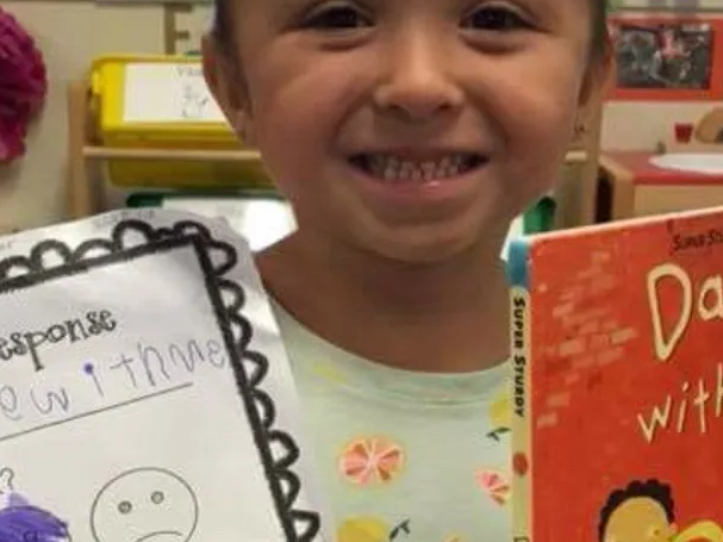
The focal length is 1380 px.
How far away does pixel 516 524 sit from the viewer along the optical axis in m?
0.53

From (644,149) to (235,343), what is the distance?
155cm

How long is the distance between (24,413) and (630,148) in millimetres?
1614

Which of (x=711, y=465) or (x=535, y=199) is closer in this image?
(x=711, y=465)

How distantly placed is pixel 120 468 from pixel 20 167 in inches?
59.1

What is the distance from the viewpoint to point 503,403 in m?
0.73

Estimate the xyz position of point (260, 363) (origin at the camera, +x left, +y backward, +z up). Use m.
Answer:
(0.05, -0.63, -0.04)

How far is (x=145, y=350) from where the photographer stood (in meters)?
0.61

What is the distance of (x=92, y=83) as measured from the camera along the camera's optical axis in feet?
6.08

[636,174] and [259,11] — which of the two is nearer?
[259,11]

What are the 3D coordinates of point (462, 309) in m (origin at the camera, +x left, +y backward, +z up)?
(-0.06, -0.75, -0.02)

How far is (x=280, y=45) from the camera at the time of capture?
0.67 meters

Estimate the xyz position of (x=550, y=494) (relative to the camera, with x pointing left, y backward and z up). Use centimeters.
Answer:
(-7, -53, -9)

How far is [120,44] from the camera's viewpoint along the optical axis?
2002 millimetres

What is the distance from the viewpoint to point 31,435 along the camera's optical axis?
590 millimetres

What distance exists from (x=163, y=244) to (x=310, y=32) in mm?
124

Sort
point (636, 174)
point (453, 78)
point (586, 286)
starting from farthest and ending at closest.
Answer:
point (636, 174) → point (453, 78) → point (586, 286)

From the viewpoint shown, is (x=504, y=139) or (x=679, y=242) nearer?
(x=679, y=242)

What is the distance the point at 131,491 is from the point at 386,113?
0.21 m

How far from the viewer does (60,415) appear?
0.60m

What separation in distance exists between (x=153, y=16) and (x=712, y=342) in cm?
153

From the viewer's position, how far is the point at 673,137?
2.08 m

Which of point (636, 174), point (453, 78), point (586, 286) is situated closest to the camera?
point (586, 286)
